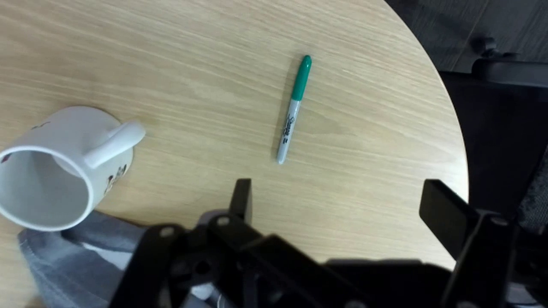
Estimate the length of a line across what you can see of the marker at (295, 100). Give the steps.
Real span: about 13.3 cm
Edges: (278, 163), (308, 55)
Apparent span = sqrt((308 - 278)^2 + (163 - 55)^2) = 112 px
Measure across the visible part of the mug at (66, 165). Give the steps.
Real span: about 8.7 cm
Edges: (28, 131), (102, 197)
Apparent span = sqrt((102 - 28)^2 + (197 - 131)^2) = 99 px
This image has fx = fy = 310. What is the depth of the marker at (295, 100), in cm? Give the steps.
Distance = focal length * real span / apparent span = 310 * 13.3 / 112 = 36.8 cm
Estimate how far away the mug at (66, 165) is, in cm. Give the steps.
Distance = focal length * real span / apparent span = 310 * 8.7 / 99 = 27.2 cm
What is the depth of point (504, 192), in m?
0.80
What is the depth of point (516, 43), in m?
1.12
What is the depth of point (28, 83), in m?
0.34
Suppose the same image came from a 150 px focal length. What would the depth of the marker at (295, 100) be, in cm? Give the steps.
Distance = focal length * real span / apparent span = 150 * 13.3 / 112 = 17.8 cm
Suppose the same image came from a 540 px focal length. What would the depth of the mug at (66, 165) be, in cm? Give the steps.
Distance = focal length * real span / apparent span = 540 * 8.7 / 99 = 47.5 cm
